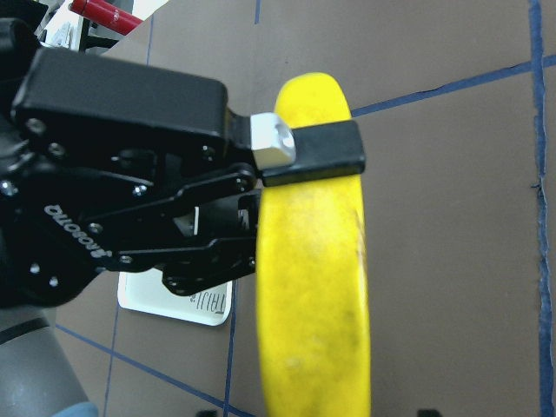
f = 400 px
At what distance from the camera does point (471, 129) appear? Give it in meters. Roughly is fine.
0.39
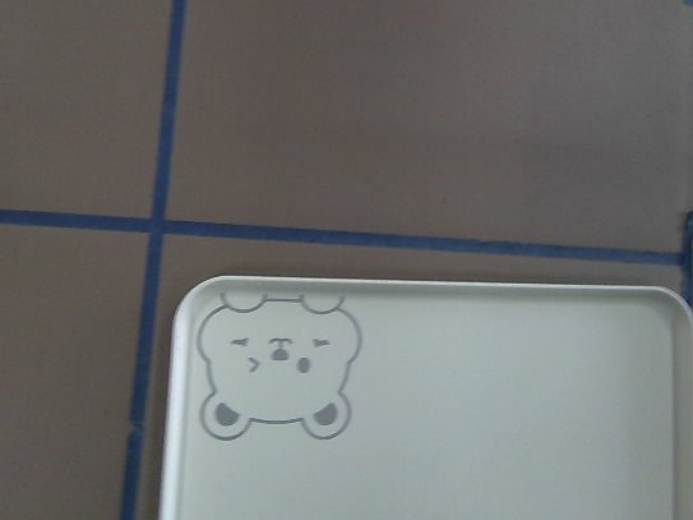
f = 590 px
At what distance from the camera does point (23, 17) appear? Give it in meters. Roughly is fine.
0.41
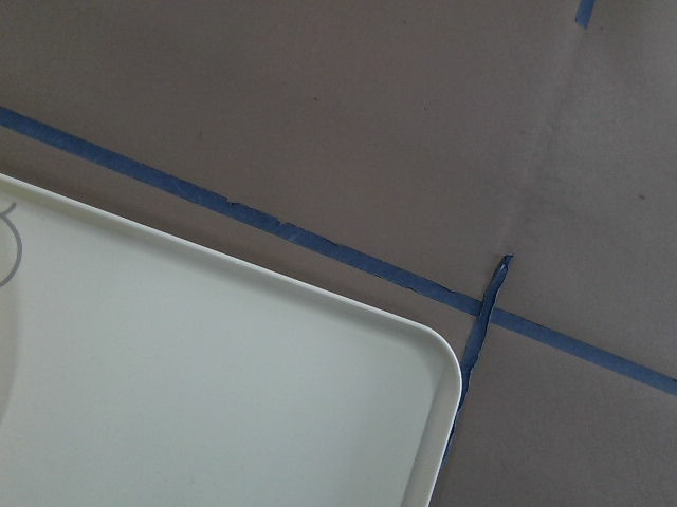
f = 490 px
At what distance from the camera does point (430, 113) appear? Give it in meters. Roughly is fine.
0.31
